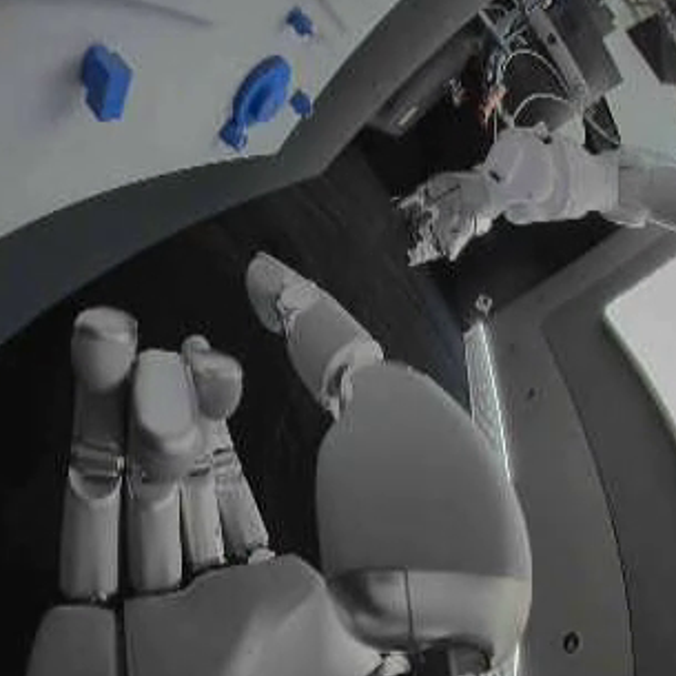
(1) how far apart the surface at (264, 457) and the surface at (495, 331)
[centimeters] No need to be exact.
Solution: Roughly 314 cm in a straight line.
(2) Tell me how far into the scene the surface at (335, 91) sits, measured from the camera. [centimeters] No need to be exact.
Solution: Looks like 40 cm.
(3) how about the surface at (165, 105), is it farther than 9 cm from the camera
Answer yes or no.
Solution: Yes.
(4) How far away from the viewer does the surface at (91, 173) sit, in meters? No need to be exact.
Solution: Looks like 0.14 m.
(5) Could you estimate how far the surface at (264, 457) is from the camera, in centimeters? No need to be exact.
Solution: It's 63 cm away.
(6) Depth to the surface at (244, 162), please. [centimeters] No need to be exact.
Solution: 35 cm, roughly.
